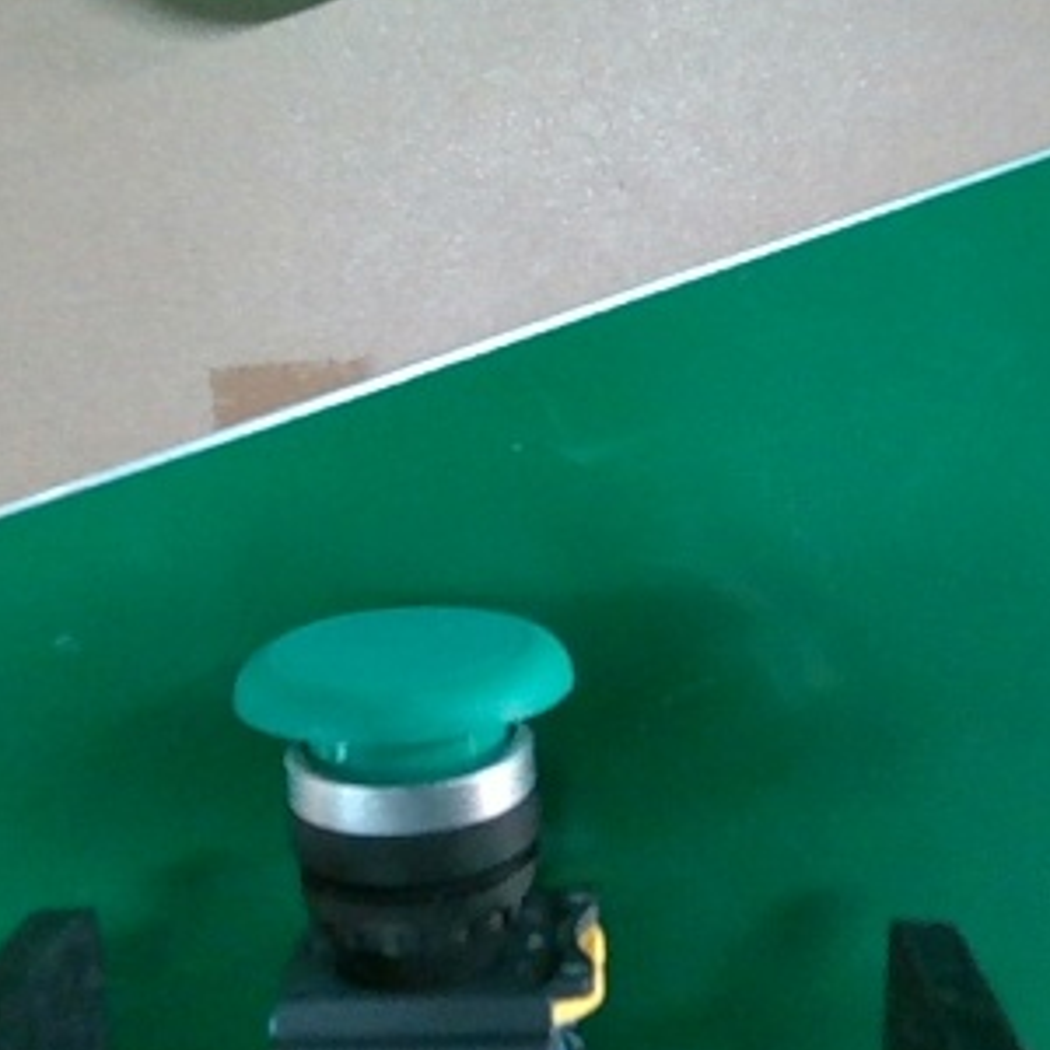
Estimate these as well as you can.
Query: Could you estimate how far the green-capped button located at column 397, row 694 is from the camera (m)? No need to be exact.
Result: 0.16m
